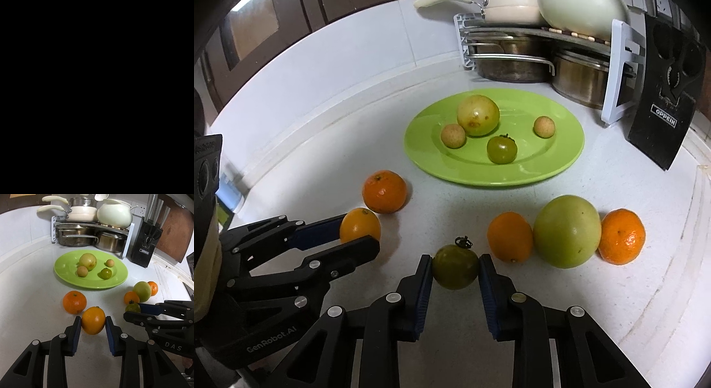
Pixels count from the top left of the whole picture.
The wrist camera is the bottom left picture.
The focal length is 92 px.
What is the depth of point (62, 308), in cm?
17.0
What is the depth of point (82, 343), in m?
0.131
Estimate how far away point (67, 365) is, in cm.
10.3
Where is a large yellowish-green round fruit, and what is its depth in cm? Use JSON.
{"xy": [87, 261], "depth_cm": 22.7}
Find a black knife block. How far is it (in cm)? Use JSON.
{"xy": [145, 244], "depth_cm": 29.5}
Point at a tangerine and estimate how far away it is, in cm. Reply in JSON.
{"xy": [74, 302], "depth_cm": 14.5}
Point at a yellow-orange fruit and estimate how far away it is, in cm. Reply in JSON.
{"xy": [93, 320], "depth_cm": 10.7}
